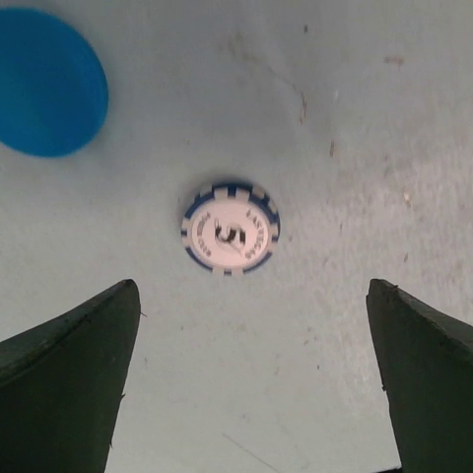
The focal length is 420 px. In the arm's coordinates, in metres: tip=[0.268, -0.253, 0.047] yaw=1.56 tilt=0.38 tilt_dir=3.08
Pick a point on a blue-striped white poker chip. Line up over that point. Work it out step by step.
Blue-striped white poker chip: pixel (232, 219)
Going straight down, the gripper lands at: (251, 242)
Offset right in the picture: about -0.008 m
Offset up in the picture: about 0.011 m
Picture right, in the arm's axes = (cos(yaw), sin(yaw)) = (cos(1.56), sin(1.56)) = (0.011, 1.000)
Picture up, in the arm's axes = (-sin(yaw), cos(yaw)) = (-1.000, 0.011)
Move = offset right * picture right + offset up * picture up = -0.008 * (0.011, 1.000) + 0.011 * (-1.000, 0.011) = (-0.011, -0.008) m
Goal = tip + move = (0.268, -0.253) + (-0.011, -0.008) = (0.257, -0.261) m
Distance to move = sqrt((-0.011)^2 + (-0.008)^2) = 0.014 m
Lined up before moving (within 0.02 m)? 0.014 < 0.02, so yes
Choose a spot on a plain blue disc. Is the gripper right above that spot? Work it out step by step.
Plain blue disc: pixel (29, 71)
Going straight down, the gripper lands at: (251, 242)
Offset right in the picture: about -0.076 m
Offset up in the picture: about 0.068 m
Picture right, in the arm's axes = (cos(yaw), sin(yaw)) = (cos(1.56), sin(1.56)) = (0.011, 1.000)
Picture up, in the arm's axes = (-sin(yaw), cos(yaw)) = (-1.000, 0.011)
Move = offset right * picture right + offset up * picture up = -0.076 * (0.011, 1.000) + 0.068 * (-1.000, 0.011) = (-0.069, -0.075) m
Goal = tip + move = (0.268, -0.253) + (-0.069, -0.075) = (0.199, -0.328) m
Distance to move = sqrt((-0.069)^2 + (-0.075)^2) = 0.102 m
Lined up (within 0.02 m)? 0.102 >= 0.02, so no
